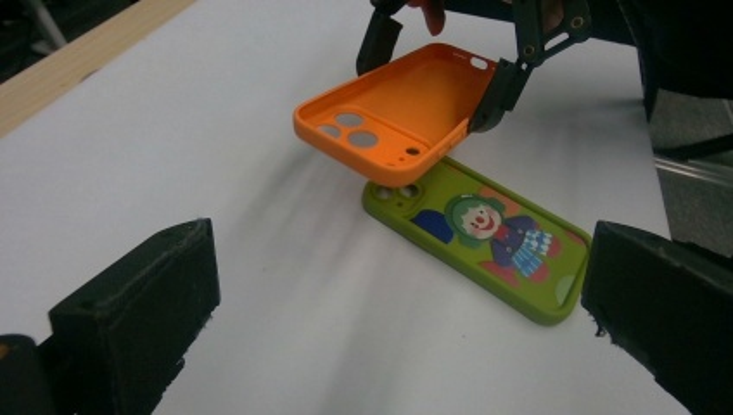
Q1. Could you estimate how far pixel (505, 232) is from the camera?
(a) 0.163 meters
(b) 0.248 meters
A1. (b)

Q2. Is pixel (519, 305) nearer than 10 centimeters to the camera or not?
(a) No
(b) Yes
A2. (a)

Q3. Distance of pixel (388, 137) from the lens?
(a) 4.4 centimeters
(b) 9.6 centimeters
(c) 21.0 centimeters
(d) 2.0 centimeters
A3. (c)

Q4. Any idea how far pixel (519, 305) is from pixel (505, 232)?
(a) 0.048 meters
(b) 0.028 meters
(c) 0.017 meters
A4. (a)

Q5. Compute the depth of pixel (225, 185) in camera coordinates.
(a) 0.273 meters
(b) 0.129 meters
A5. (a)

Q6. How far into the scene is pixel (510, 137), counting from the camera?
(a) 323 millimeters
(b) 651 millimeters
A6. (a)

